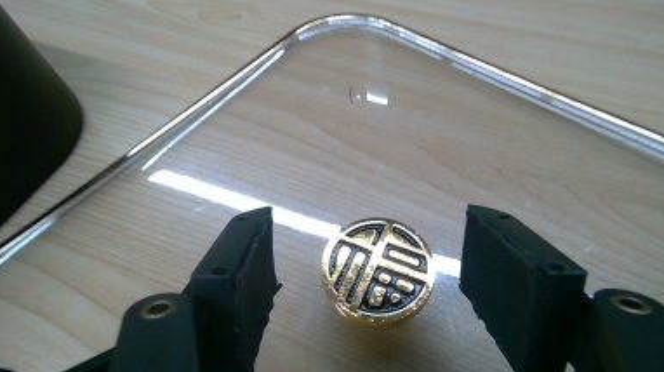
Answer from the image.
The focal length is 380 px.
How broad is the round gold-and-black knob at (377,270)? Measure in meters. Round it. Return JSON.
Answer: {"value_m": 0.03}
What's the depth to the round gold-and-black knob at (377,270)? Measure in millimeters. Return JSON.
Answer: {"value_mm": 109}
